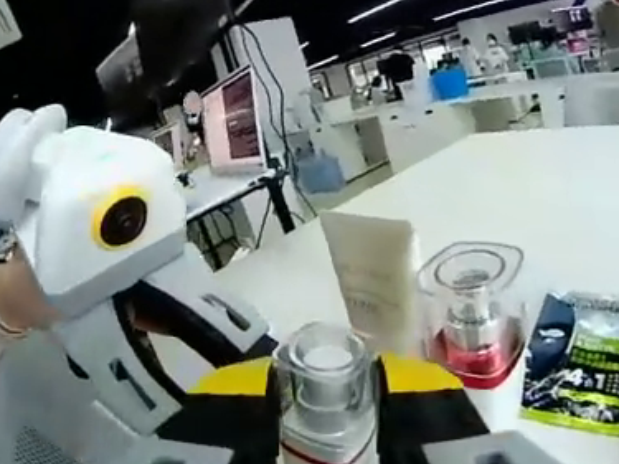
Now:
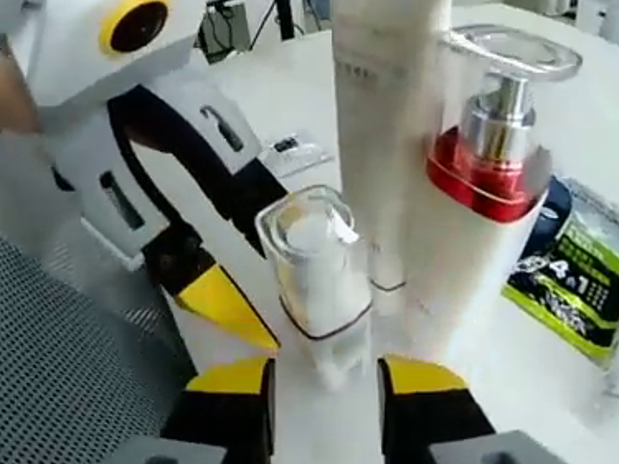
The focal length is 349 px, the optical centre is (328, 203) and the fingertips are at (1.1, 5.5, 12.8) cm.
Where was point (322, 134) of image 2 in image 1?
[330, 313]
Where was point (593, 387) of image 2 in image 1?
out of view
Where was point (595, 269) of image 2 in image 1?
[609, 362]
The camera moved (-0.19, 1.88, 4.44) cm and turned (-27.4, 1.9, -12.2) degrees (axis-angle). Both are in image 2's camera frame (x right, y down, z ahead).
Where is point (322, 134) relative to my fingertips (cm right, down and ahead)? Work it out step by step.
Match in image 1: (330, 313)
Lens distortion: too large to triangulate
Estimated depth ≈ 36.0 cm
Right of the camera = (x - centre x) × depth / focal length = (322 - 328) × 36.0 / 349 = -0.6 cm
Down from the camera = (y - centre y) × depth / focal length = (134 - 203) × 36.0 / 349 = -7.1 cm
Offset = (right, down, depth) - fingertips = (-0.6, -7.1, 36.0) - (1.1, 5.5, 12.8) = (-1.7, -12.6, 23.2) cm
Between the fingers? no
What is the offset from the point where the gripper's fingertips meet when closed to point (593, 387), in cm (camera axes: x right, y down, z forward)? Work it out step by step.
Match in image 1: out of view, so can't triangulate
Estimated depth ≈ 14.1 cm
Right of the camera ≈ 15.8 cm
Down from the camera ≈ 11.0 cm
Offset = (right, down, depth) - fingertips = (15.8, 11.0, 14.1) - (1.1, 5.5, 12.8) = (14.7, 5.5, 1.3) cm
Between the fingers? no
